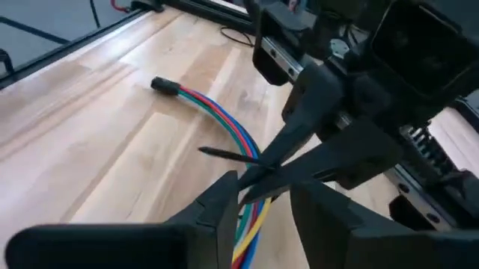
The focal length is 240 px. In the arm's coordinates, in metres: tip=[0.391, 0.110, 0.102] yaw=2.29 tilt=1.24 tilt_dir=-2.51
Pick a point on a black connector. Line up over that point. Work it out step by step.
Black connector: pixel (163, 85)
Where the gripper would land: below the image
Gap right in the image ≈ -0.088 m
Gap up in the image ≈ 0.197 m
Image right, in the arm's axes = (cos(yaw), sin(yaw)) = (cos(2.29), sin(2.29)) = (-0.659, 0.752)
Image up, in the arm's axes = (-sin(yaw), cos(yaw)) = (-0.752, -0.659)
Move = gap right × image right + gap up × image up = -0.088 × (-0.659, 0.752) + 0.197 × (-0.752, -0.659) = (-0.090, -0.196) m
Goal = tip + move = (0.391, 0.110) + (-0.090, -0.196) = (0.301, -0.086) m
Length of the move = √((-0.090)² + (-0.196)²) = 0.216 m
Lined up before moving (within 0.02 m)? 0.216 ≥ 0.02, so no
